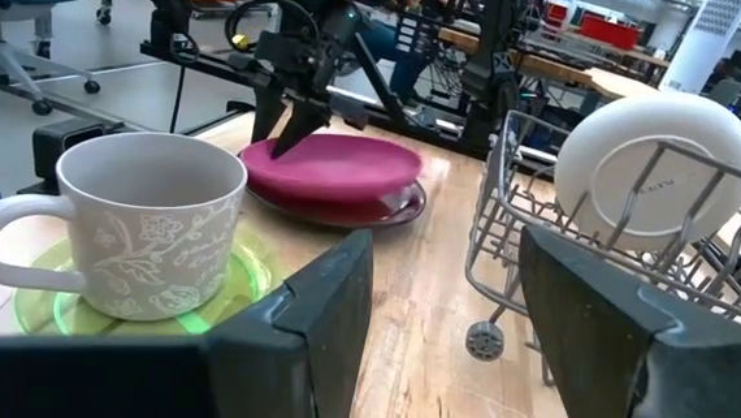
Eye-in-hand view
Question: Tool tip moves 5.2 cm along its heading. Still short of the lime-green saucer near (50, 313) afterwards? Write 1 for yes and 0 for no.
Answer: 1

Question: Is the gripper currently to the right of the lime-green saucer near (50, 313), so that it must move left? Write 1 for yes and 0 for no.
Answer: 1

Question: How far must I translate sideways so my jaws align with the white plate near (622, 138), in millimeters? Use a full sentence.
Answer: The lateral move that lines the hand up with the white plate near (622, 138) is 154 mm right.

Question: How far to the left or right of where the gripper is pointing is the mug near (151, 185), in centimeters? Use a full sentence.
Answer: Laterally, the mug near (151, 185) lies away from the gripper tips by 19.2 cm left.

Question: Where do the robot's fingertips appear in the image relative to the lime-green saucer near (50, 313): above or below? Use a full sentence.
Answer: In the image, the robot's fingertips are above the lime-green saucer near (50, 313).

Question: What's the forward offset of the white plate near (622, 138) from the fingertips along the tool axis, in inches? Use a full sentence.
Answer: Looking down the gripper's axis, the fingertips are behind the white plate near (622, 138) by 8.3 in.

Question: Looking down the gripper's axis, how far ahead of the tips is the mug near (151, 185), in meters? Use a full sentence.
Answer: Looking down the gripper's axis, the fingertips are behind the mug near (151, 185) by 0.188 m.

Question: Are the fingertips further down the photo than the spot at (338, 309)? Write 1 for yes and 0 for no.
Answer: 0.

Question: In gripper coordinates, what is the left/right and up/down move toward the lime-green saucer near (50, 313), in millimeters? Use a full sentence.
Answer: To line the gripper up with the lime-green saucer near (50, 313) in its own frame, it should move 230 mm left and 112 mm down.

